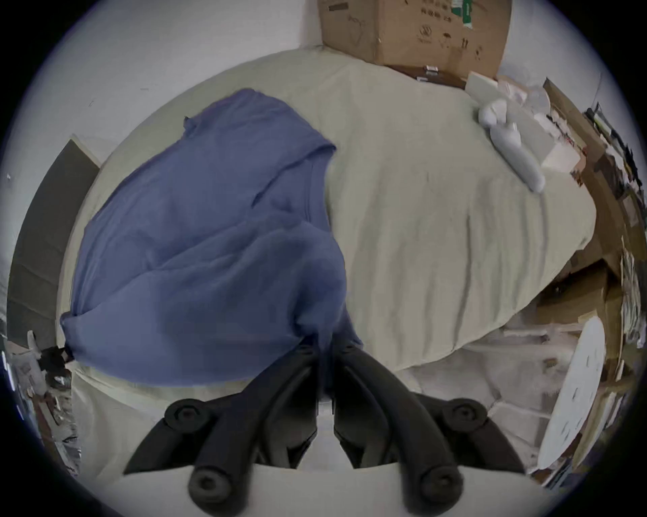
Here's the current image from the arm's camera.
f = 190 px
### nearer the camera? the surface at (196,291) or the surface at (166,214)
surface at (196,291)

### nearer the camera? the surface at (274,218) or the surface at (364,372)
surface at (364,372)

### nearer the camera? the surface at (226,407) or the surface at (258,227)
surface at (226,407)

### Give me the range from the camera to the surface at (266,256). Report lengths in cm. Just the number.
13.9

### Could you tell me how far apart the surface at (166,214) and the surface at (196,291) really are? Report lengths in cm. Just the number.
10.8

